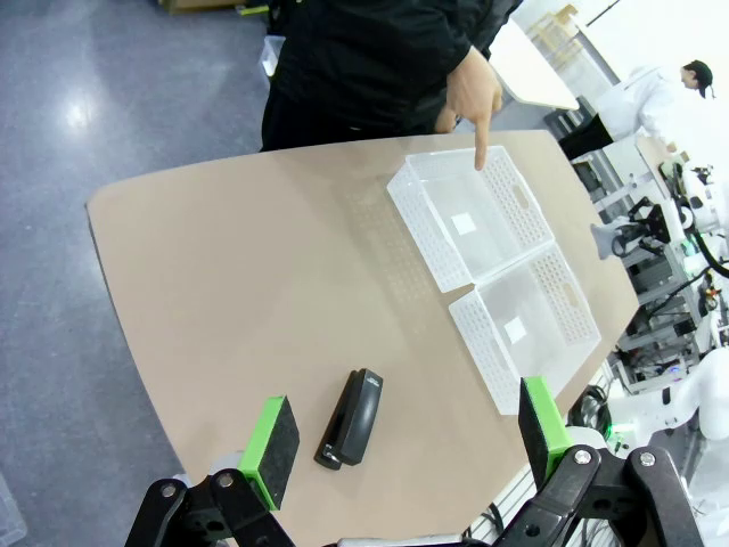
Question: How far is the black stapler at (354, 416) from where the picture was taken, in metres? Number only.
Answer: 0.425

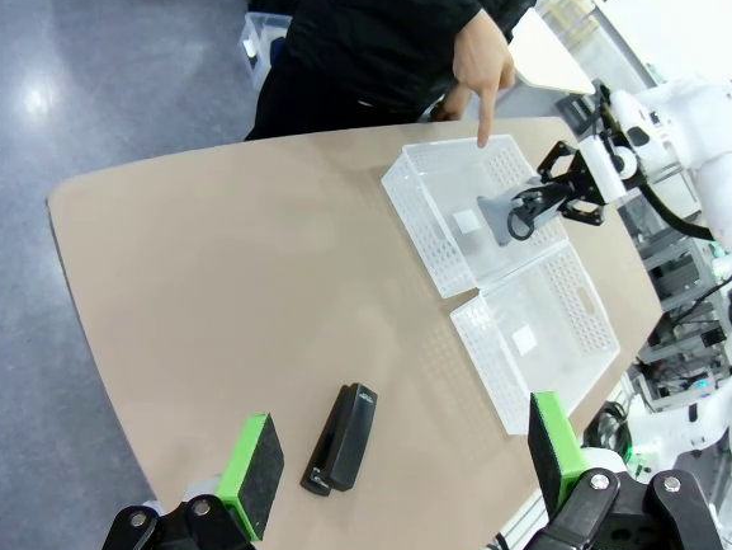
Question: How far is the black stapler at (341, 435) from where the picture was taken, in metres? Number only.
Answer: 0.425

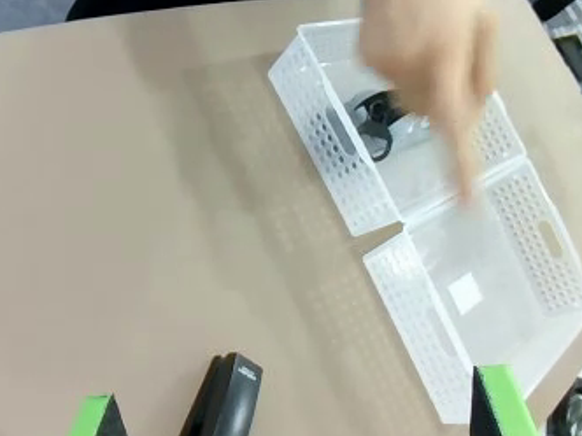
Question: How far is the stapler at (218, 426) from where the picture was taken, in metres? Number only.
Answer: 0.424

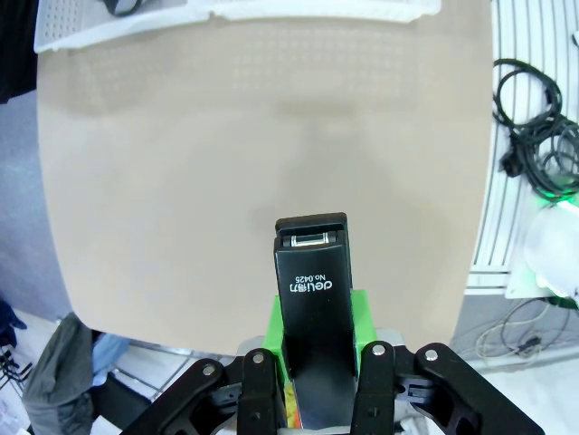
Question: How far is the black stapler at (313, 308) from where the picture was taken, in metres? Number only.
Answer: 0.120

